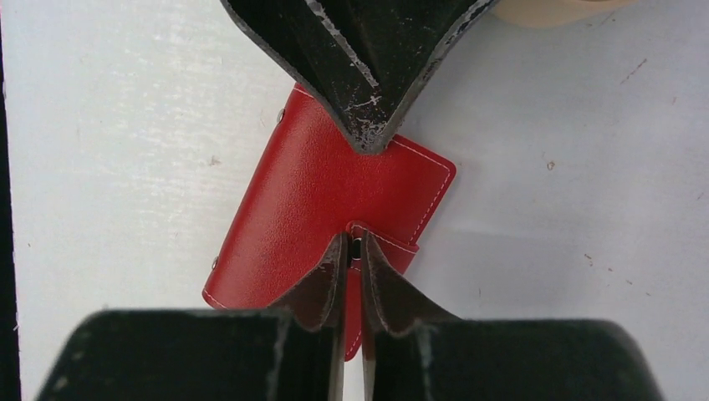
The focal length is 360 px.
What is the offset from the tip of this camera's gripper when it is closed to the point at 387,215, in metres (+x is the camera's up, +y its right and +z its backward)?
(0.011, 0.014, -0.004)

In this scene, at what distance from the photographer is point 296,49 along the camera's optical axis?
111 millimetres

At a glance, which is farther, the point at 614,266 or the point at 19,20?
the point at 614,266

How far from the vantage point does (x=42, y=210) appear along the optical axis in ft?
0.536

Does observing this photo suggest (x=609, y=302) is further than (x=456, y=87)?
Yes

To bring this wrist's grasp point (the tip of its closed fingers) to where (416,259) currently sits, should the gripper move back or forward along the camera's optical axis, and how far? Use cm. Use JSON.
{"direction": "forward", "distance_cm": 3.4}

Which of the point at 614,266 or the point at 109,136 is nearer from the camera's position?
the point at 109,136

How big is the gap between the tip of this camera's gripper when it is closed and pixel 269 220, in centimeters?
3.7

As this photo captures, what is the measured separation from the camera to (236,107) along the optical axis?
0.160 m

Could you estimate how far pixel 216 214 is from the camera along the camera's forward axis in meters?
0.170

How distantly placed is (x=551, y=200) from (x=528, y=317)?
0.067m

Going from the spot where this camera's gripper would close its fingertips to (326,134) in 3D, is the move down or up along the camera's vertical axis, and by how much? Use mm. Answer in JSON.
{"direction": "up", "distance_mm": 44}

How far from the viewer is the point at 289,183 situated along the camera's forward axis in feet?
0.494

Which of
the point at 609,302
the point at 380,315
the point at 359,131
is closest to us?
the point at 380,315

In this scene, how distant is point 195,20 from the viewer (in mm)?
150

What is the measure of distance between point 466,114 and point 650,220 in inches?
4.69

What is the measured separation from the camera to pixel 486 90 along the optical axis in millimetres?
167

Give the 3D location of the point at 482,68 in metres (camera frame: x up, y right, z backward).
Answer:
(0.061, 0.057, -0.165)

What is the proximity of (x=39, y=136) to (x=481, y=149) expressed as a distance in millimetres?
199

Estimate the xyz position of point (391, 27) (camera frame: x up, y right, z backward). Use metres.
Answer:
(0.047, 0.009, -0.097)

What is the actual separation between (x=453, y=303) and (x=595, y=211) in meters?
0.088

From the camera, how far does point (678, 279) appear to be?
0.201 metres

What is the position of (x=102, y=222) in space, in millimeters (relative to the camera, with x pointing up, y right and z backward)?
(-10, -119, -167)

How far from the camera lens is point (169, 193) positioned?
166mm

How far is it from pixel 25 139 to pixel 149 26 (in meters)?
0.074

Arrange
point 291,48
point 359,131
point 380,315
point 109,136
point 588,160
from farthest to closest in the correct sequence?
point 588,160 > point 109,136 > point 359,131 > point 291,48 > point 380,315

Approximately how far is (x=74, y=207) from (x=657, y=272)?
0.302 meters
